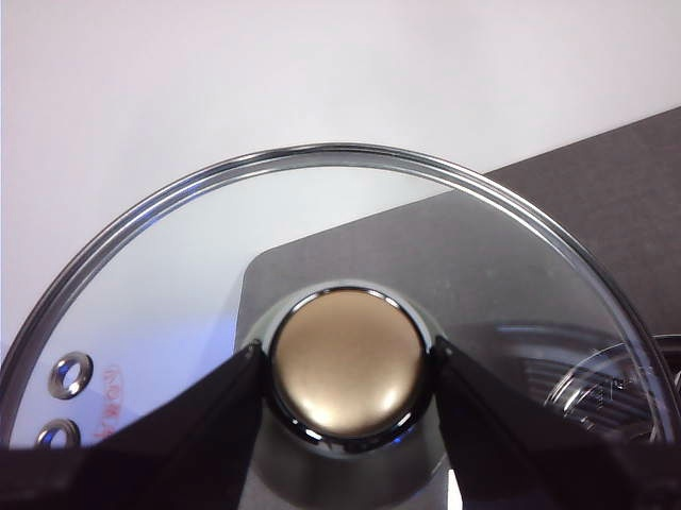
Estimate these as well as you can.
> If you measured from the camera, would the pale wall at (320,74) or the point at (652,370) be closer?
The point at (652,370).
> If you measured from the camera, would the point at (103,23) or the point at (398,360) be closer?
The point at (398,360).
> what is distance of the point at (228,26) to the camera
It's roughly 0.651 meters from the lens.
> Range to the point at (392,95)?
It's 0.699 meters away.
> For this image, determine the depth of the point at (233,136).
It's 0.706 meters away.
